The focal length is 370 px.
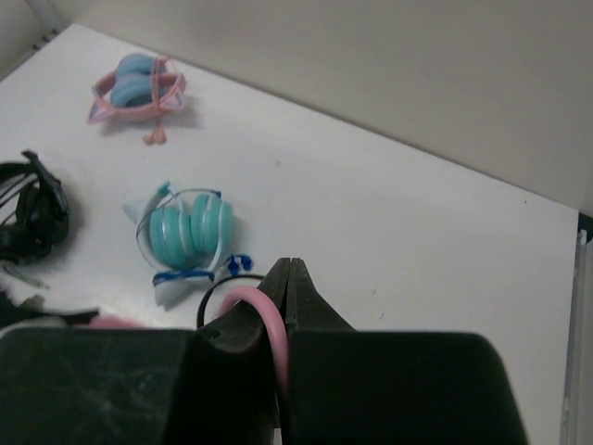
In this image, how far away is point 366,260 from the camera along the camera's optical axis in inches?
22.65

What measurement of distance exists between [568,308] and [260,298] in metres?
0.637

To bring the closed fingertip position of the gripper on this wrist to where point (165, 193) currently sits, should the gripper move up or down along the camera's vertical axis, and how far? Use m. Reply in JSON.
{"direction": "up", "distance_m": 0.060}

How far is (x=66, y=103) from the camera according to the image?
690 mm

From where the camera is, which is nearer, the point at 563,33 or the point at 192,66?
the point at 563,33

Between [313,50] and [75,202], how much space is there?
46.7cm

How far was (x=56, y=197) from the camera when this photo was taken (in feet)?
1.755

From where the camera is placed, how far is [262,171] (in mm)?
643

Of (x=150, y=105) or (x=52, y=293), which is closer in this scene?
(x=52, y=293)

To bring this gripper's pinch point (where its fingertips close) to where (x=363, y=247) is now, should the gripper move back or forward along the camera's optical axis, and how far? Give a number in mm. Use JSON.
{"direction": "forward", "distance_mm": 437}

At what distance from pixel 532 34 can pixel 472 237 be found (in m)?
0.305

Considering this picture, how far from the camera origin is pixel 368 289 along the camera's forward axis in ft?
1.817

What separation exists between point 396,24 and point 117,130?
513mm

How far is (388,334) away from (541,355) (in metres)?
0.622

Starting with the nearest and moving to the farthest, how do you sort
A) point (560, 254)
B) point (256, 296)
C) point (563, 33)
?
point (256, 296)
point (563, 33)
point (560, 254)

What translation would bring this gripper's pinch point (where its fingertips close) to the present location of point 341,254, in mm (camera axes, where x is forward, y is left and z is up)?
(429, -64, -36)

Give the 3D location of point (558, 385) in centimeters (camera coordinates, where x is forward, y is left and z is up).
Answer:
(50.5, -35.7, -23.2)

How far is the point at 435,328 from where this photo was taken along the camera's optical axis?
532 millimetres

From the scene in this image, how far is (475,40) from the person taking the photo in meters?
0.479

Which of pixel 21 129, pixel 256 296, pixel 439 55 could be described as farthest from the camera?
pixel 21 129

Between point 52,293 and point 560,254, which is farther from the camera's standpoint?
point 560,254

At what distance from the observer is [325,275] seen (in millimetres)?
561

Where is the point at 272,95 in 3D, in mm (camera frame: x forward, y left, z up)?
(729, 64, 250)

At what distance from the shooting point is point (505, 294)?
56.2 cm

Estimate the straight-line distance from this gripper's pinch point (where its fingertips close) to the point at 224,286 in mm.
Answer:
417

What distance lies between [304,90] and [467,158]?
0.327 metres

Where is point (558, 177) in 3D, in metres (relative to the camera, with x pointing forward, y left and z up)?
(0.606, -0.427, 0.071)
